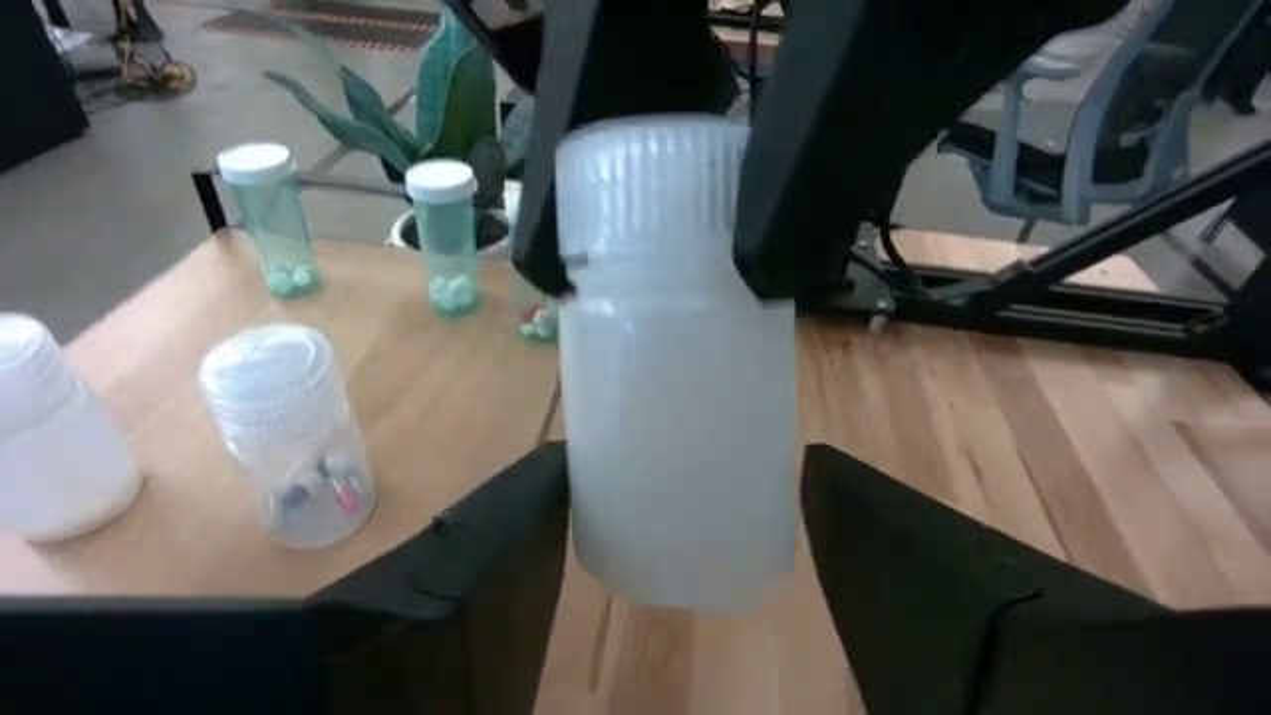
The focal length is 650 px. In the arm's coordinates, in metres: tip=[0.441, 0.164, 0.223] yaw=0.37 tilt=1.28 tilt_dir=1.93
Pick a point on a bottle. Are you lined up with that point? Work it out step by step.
Bottle: pixel (678, 348)
Spot straight below the gripper: (699, 475)
Gap right in the image ~ -0.007 m
Gap up in the image ~ -0.007 m (measured in the arm's xy plane; from this camera angle, the point appears above the landing spot)
Image right, in the arm's axes = (cos(yaw), sin(yaw)) = (cos(0.37), sin(0.37)) = (0.932, 0.362)
Image up, in the arm's axes = (-sin(yaw), cos(yaw)) = (-0.362, 0.932)
Move = gap right * image right + gap up * image up = -0.007 * (0.932, 0.362) + (-0.007) * (-0.362, 0.932) = (-0.004, -0.009) m
Target = tip + move = (0.441, 0.164) + (-0.004, -0.009) = (0.437, 0.155) m
Length of the move = sqrt((-0.004)**2 + (-0.009)**2) = 0.010 m
Lined up (within 0.02 m)? 0.010 < 0.02, so yes
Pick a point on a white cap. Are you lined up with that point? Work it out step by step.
White cap: pixel (253, 165)
Spot straight below the gripper: (699, 475)
Gap right in the image ~ -0.168 m
Gap up in the image ~ 0.179 m
Image right, in the arm's axes = (cos(yaw), sin(yaw)) = (cos(0.37), sin(0.37)) = (0.932, 0.362)
Image up, in the arm's axes = (-sin(yaw), cos(yaw)) = (-0.362, 0.932)
Move = gap right * image right + gap up * image up = -0.168 * (0.932, 0.362) + 0.179 * (-0.362, 0.932) = (-0.221, 0.106) m
Target = tip + move = (0.441, 0.164) + (-0.221, 0.106) = (0.220, 0.270) m
Length of the move = sqrt((-0.221)**2 + 0.106**2) = 0.245 m
Lined up (within 0.02 m)? 0.245 >= 0.02, so no
